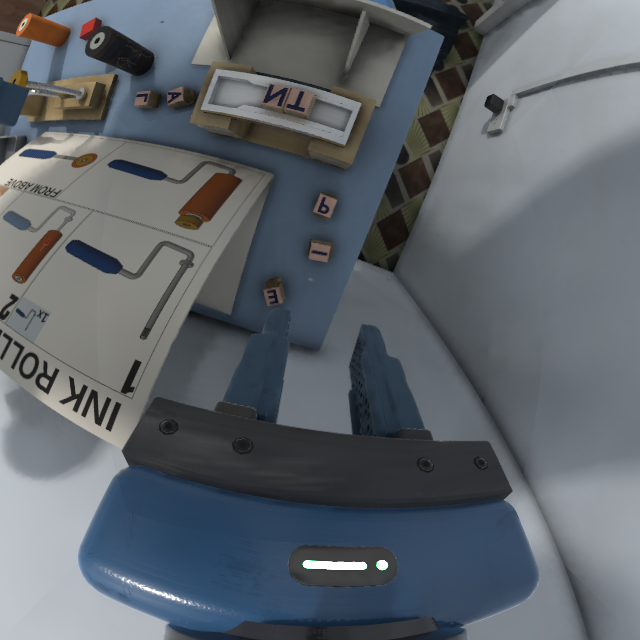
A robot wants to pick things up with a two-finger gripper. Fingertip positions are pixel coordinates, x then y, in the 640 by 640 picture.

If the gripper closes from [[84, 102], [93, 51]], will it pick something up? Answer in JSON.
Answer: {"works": false, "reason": "slips"}

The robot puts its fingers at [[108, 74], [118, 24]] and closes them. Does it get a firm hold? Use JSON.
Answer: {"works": true}

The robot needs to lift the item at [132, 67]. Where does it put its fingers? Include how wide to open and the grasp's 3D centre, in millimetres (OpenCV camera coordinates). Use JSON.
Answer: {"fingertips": [[98, 69], [129, 27]], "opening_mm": 61, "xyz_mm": [-235, -310, 151]}

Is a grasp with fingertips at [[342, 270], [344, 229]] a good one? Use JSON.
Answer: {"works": false, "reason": "misses"}

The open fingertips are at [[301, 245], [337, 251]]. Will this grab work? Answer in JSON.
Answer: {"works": true}

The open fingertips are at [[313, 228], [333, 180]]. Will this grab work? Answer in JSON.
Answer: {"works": true}

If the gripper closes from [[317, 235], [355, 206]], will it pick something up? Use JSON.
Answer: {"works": false, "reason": "slips"}

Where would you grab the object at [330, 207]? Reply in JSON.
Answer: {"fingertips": [[308, 198], [341, 211]]}

